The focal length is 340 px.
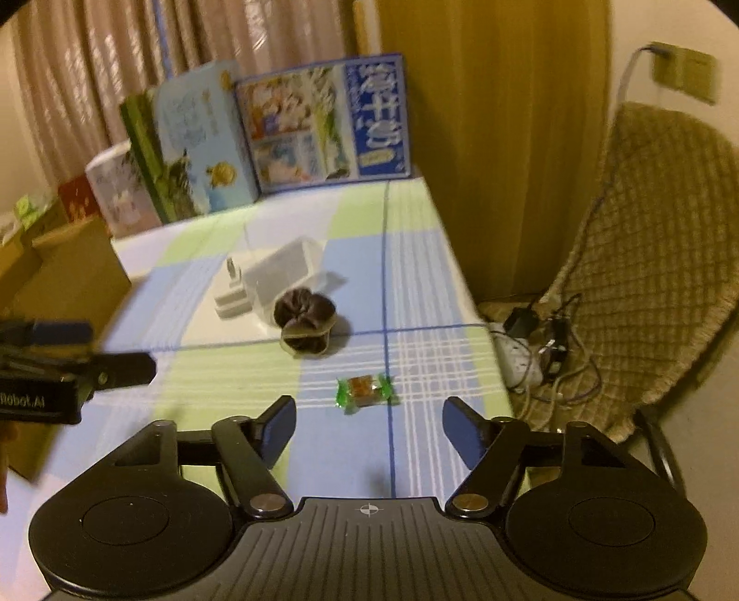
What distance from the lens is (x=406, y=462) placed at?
22.8 centimetres

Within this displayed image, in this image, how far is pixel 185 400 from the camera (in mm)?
288

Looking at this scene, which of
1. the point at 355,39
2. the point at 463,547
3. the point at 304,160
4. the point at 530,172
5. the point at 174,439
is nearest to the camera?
the point at 463,547

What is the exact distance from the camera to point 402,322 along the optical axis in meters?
0.329

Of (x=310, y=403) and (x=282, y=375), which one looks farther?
(x=282, y=375)

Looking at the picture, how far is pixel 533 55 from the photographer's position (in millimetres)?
477

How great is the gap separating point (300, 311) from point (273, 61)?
131.5 centimetres

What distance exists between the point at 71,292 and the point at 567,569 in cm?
50.5

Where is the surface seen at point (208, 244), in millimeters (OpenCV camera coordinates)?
(-255, -120, 499)

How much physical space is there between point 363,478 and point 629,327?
0.597 m

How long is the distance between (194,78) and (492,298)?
2.832 ft

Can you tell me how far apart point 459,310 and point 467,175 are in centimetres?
46.7

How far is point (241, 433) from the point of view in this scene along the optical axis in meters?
0.084

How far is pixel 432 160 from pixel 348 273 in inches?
15.83

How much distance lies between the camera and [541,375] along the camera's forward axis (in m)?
0.608

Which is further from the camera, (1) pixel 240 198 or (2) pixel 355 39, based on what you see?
(2) pixel 355 39

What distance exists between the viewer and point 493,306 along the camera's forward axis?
83.2 centimetres

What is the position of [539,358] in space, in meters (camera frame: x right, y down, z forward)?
(0.334, 0.076, 0.617)

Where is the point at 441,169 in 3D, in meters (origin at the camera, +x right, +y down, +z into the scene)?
(0.151, -0.312, 0.659)

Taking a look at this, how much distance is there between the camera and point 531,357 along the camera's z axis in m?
0.616

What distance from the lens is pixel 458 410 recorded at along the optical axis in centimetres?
11.4

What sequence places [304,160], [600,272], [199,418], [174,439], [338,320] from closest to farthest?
[174,439], [199,418], [338,320], [304,160], [600,272]

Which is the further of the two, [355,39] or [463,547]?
[355,39]
